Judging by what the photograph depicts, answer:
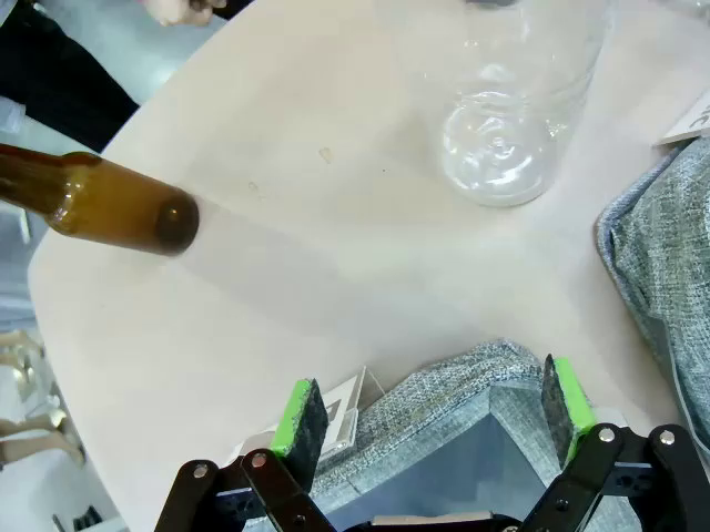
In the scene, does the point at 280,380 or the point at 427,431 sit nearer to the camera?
the point at 427,431

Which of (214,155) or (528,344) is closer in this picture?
(528,344)

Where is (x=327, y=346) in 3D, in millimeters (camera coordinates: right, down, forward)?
(-17, 48, 256)

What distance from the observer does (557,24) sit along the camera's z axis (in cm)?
22.8

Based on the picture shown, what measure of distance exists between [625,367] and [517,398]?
0.07 meters

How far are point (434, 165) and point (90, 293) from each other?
329mm

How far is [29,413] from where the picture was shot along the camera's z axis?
50.32 inches

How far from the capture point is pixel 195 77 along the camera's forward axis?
0.32 metres

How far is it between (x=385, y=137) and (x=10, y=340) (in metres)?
1.92

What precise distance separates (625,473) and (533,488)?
155 mm

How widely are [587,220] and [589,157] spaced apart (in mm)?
41

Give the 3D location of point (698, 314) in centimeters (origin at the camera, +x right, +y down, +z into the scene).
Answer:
(14.3, 1.8, 12.2)

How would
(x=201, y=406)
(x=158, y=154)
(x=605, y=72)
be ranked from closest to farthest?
(x=605, y=72), (x=201, y=406), (x=158, y=154)

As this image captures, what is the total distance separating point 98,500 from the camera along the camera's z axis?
3.907 feet

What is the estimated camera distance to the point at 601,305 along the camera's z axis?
20.8cm

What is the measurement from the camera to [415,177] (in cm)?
25.0

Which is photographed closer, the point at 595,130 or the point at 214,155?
the point at 595,130

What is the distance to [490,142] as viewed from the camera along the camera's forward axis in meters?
0.24

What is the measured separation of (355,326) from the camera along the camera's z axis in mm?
252

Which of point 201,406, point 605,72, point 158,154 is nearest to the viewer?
point 605,72

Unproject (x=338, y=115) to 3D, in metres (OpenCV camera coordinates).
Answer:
(-0.011, -0.110, 0.269)

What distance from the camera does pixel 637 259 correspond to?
0.609ft

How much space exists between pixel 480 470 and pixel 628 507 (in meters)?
0.10
